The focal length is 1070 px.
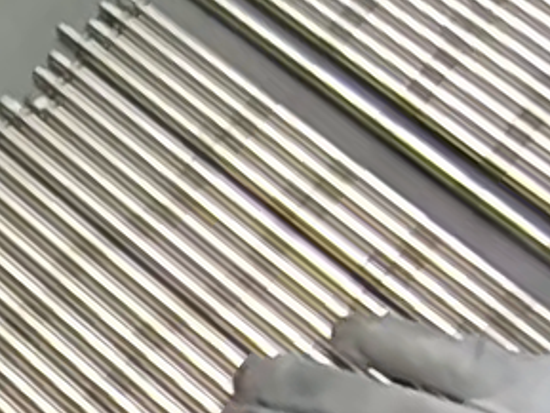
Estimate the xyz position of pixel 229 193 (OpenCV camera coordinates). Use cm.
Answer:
(-1.5, -0.4, 34.4)

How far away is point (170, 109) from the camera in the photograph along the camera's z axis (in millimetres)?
355

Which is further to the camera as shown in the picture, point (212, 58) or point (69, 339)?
point (212, 58)

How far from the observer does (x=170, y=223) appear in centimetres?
33.8

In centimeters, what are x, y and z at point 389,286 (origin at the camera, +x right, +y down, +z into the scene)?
(3.5, 2.5, 33.3)

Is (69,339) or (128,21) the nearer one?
(69,339)

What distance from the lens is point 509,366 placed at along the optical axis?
0.302 meters

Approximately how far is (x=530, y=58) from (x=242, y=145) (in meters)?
0.103

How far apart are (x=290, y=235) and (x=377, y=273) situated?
0.030 metres

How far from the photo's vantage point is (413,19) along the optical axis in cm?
37.2

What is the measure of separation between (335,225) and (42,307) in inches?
3.73

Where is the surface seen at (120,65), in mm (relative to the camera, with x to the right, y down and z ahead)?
(-52, -47, 361)

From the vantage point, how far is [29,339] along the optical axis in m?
0.321

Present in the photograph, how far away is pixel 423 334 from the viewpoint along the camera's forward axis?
0.313 metres

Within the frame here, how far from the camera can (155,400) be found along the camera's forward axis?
31.5cm

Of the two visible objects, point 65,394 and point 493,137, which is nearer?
point 65,394

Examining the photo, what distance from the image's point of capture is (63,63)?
0.361m

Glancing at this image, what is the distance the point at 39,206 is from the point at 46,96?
0.041m

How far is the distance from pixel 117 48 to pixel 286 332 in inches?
4.49

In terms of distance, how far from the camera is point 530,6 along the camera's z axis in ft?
1.236

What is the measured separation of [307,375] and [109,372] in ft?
0.197
